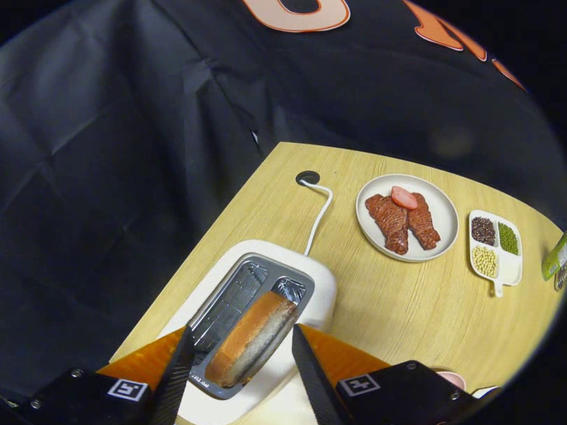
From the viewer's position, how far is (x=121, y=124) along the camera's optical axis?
52.7 centimetres

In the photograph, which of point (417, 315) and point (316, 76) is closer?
point (417, 315)

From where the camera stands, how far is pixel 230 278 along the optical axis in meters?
0.220

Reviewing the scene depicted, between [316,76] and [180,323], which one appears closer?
[180,323]

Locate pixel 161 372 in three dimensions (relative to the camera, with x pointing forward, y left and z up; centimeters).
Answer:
(6.7, 5.0, -8.1)

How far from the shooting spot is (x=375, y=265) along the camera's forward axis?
0.352m

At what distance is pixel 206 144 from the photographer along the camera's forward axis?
763mm

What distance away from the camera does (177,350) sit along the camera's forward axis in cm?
9.2

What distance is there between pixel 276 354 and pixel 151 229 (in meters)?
0.686

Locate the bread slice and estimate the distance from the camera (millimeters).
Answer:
(252,339), 122 millimeters

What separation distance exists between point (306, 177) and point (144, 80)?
25.17 inches

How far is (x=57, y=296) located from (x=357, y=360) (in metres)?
0.785

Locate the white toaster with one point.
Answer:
(319, 289)

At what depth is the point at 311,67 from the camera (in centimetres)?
54.0

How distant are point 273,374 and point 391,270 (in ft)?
0.904

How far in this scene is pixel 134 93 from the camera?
53.0 cm

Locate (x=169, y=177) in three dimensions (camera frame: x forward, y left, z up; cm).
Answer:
(72.0, 38.6, 14.7)

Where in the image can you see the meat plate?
(442, 212)

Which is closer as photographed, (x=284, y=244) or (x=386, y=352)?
(x=386, y=352)

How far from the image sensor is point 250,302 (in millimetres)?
198
